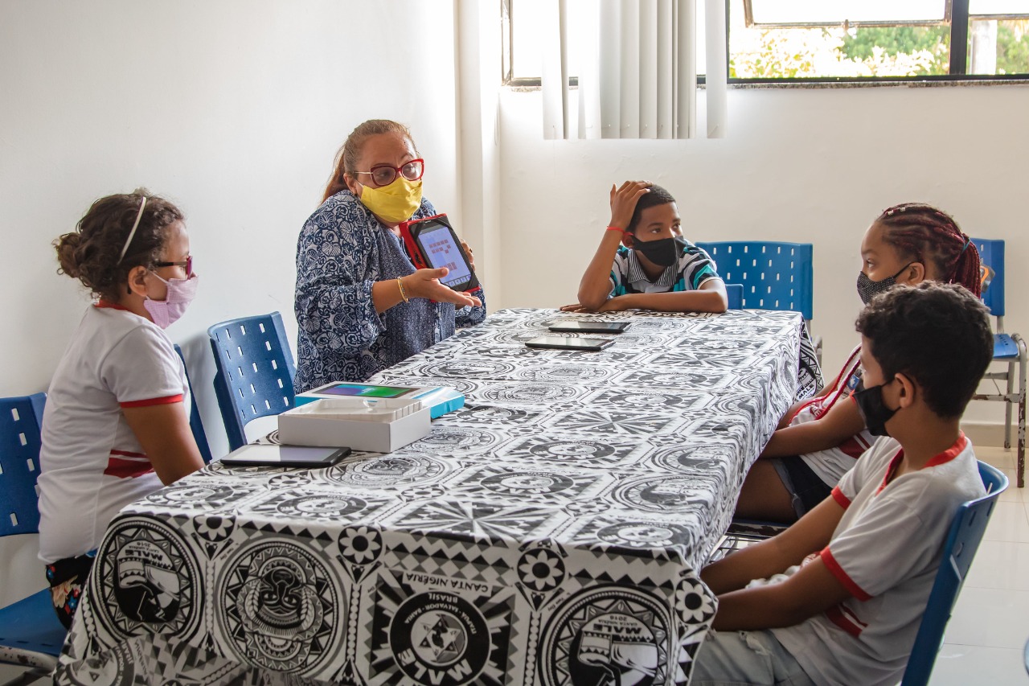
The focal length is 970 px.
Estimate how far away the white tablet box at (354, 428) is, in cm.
164.0
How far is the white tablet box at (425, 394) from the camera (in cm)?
184.8
